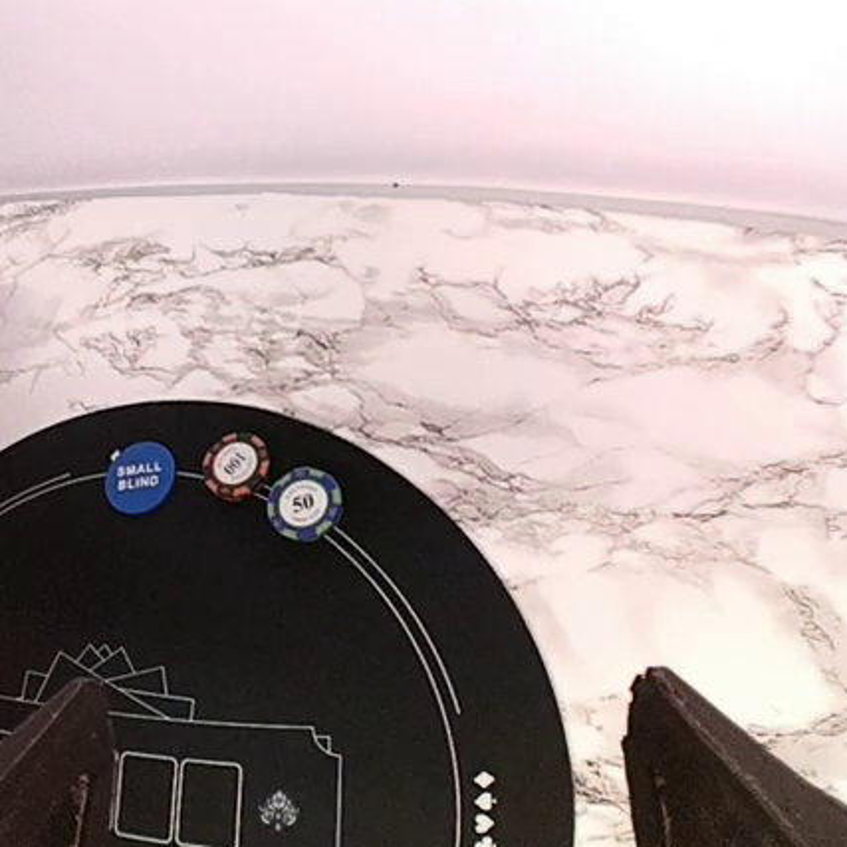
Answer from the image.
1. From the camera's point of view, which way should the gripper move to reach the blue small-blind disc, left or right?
left
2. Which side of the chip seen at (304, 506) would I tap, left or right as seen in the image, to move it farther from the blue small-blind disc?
left
